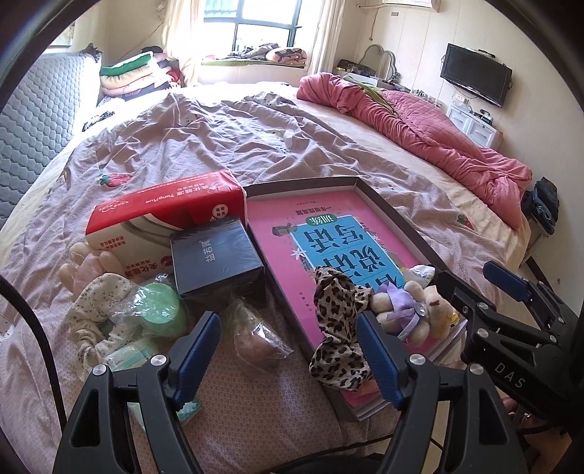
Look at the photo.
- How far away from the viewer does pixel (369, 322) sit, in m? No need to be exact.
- 0.10 m
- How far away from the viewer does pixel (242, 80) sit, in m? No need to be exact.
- 2.13 m
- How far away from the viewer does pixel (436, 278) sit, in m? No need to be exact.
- 0.22 m
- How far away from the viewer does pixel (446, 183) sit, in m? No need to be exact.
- 0.57 m
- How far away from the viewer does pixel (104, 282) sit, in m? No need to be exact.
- 0.14 m
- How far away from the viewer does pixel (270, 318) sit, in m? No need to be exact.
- 0.22 m
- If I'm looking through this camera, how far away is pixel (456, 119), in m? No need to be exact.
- 1.36 m
